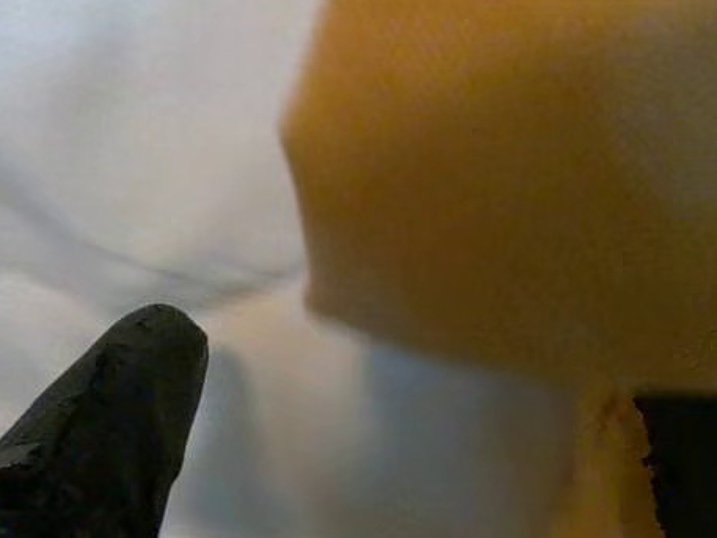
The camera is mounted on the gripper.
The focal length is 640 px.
Query: From the camera's point of view, is pixel column 253, row 305 more than 70 mm away?
Result: yep
Query: Taking 180 mm as the threshold, is pixel column 223, row 192 beyond it from the camera?
Result: nope
Query: Tell me the distance from the viewpoint to pixel column 74, row 530. I need it in mm.
Result: 61
Query: 240 mm: is pixel column 127, row 68 farther than that from the camera?
Result: nope
